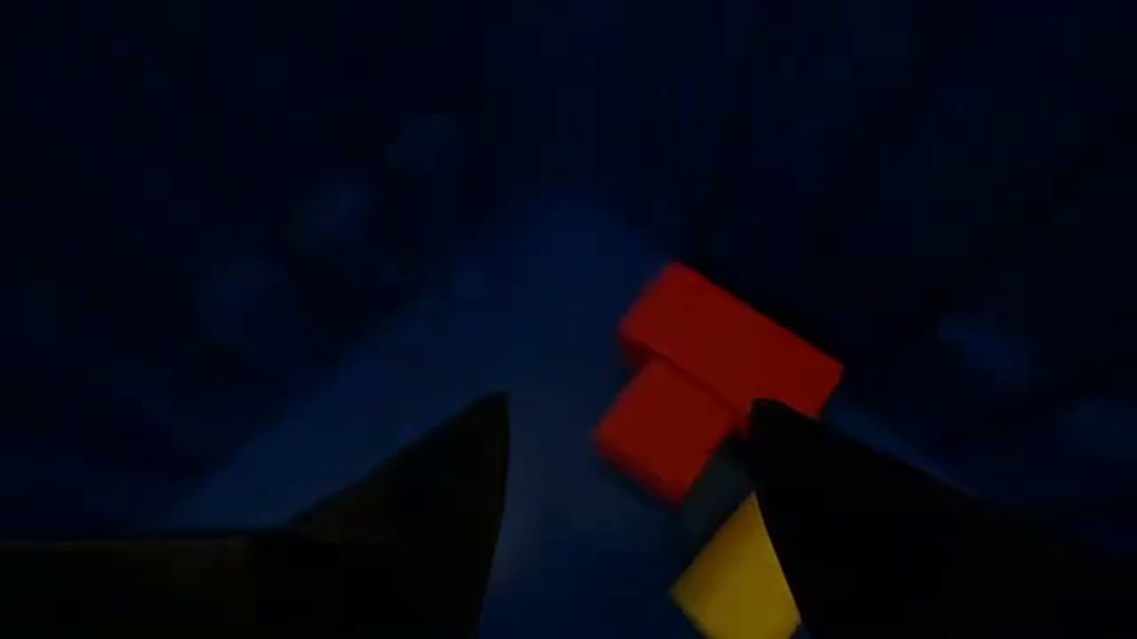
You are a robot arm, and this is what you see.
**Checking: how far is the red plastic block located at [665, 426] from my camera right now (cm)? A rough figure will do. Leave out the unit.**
16

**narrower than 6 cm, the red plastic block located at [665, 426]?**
yes

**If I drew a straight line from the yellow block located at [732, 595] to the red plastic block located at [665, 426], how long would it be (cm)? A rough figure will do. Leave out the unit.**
5

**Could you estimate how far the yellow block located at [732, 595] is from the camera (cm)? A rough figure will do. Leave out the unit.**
15

